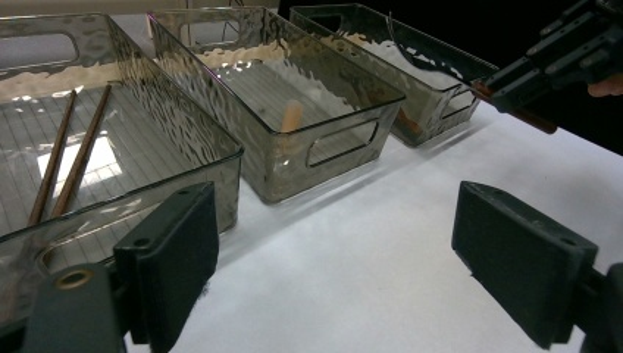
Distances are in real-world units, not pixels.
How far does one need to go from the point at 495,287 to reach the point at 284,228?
7.63 inches

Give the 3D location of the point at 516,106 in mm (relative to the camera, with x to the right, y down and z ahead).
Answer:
(180, -62, 278)

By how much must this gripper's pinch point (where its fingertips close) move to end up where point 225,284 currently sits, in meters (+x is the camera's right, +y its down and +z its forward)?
(-0.068, 0.066, 0.104)

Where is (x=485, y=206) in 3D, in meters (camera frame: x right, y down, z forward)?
(0.045, 0.008, 0.083)

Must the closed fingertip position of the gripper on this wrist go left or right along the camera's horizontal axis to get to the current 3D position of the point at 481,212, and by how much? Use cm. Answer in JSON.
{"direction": "right", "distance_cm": 3.6}

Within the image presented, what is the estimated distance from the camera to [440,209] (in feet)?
1.015

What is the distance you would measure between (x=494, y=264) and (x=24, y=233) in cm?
18.1

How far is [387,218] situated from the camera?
289 millimetres

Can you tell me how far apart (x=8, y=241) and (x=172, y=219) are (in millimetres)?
118

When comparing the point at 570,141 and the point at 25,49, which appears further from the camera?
the point at 570,141

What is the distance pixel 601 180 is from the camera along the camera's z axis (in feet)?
1.303

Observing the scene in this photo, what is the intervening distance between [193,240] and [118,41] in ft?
1.110

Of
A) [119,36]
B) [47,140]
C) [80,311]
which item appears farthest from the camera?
[119,36]

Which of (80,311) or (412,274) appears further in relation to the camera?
(412,274)

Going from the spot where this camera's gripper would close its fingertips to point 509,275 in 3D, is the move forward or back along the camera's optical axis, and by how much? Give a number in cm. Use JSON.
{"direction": "back", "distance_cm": 3.8}

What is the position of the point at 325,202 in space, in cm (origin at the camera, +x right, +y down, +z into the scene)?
(1.3, 2.3, 29.1)

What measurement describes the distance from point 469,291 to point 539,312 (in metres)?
0.203

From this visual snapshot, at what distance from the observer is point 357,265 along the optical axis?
0.247 metres

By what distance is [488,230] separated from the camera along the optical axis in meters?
0.081

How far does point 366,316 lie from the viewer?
0.218 m

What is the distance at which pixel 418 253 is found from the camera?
0.871ft

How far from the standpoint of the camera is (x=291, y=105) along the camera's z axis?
1.222 feet

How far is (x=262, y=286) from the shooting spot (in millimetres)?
222

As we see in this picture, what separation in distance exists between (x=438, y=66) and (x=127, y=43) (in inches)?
15.87

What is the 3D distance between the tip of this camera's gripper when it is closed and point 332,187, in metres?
0.193

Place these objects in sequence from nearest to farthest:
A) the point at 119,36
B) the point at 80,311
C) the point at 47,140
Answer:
the point at 80,311, the point at 47,140, the point at 119,36
